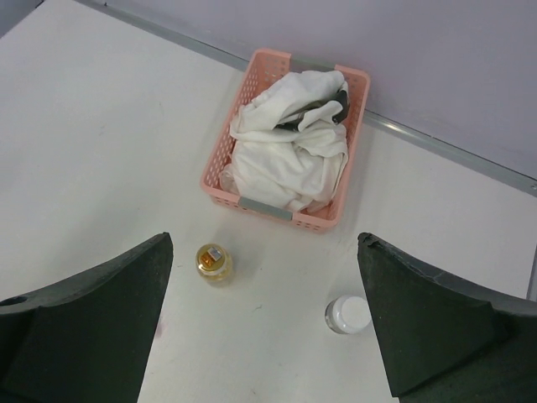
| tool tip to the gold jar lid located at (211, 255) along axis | 132 mm. |
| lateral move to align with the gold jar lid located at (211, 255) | Left 70 mm. |
